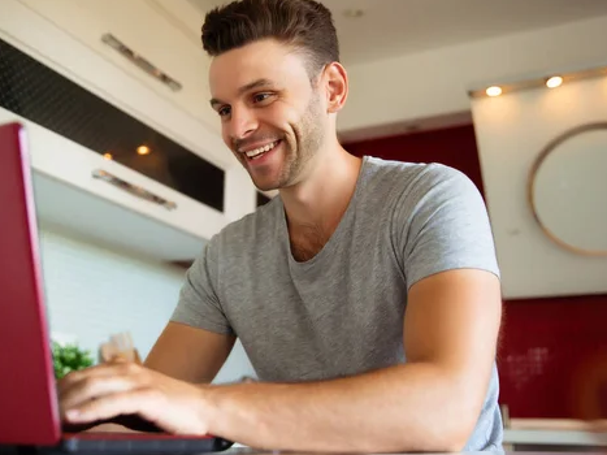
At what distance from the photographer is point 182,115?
7.74ft

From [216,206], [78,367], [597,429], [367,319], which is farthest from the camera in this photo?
[216,206]

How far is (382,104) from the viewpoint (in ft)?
10.3

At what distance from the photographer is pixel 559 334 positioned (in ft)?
9.10

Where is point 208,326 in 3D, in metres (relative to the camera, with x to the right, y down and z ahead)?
(-0.19, 0.20, 1.27)

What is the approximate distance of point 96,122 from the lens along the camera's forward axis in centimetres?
192

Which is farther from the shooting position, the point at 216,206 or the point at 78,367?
the point at 216,206

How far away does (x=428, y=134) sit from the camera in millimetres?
3193

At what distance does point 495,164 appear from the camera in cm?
272

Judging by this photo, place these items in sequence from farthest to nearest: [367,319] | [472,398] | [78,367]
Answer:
[78,367] > [367,319] > [472,398]

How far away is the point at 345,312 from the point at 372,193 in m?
0.23

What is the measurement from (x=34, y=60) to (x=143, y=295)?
1254 mm

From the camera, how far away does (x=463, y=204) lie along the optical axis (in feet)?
3.24

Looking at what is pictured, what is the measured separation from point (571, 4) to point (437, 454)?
256cm

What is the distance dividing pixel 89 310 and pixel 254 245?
1.29 metres

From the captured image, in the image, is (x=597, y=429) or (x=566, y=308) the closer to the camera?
(x=597, y=429)

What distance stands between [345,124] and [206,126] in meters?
0.92

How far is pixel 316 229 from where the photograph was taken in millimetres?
1272

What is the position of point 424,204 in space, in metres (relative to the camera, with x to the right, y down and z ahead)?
(0.19, -0.04, 1.02)

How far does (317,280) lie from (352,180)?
23cm

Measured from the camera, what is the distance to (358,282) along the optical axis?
111 centimetres

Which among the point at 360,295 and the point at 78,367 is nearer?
the point at 360,295

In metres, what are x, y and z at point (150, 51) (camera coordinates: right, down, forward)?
(-0.54, -0.61, 2.22)
